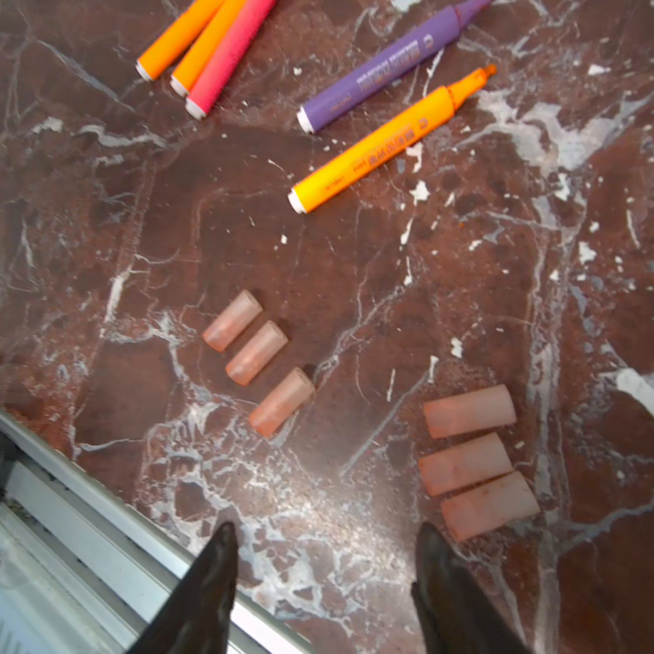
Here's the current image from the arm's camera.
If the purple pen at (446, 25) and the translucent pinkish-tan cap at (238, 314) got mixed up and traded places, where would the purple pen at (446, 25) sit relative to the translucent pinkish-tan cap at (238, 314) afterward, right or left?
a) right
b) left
b) left
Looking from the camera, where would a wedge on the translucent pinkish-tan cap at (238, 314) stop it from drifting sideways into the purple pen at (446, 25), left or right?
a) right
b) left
a) right
